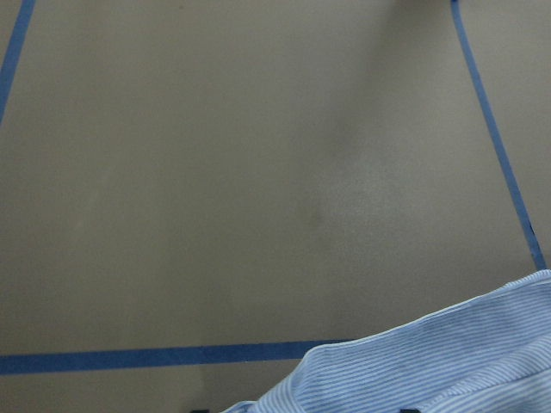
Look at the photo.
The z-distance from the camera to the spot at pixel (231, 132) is 0.304 meters.
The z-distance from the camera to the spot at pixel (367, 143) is 0.324 meters.
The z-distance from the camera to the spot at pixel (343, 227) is 0.288 meters.
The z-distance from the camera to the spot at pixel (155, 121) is 0.295 meters.
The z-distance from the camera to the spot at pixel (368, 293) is 0.270 meters.
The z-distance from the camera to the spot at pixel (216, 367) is 0.234 meters.
